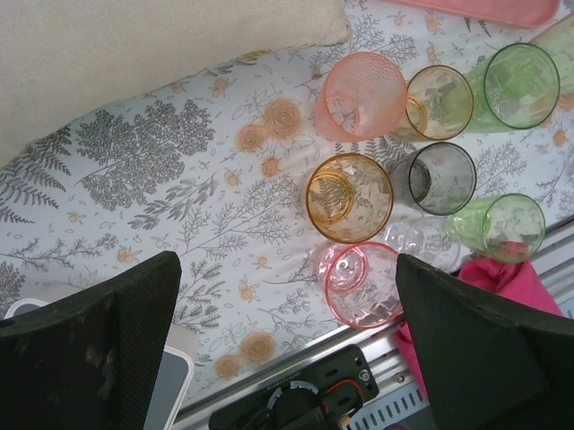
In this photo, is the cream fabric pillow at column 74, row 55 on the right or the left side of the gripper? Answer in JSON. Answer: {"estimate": "left"}
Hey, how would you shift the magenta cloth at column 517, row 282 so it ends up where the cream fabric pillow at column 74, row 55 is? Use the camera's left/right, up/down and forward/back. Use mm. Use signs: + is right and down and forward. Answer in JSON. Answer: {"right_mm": -418, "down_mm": -194, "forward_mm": -135}
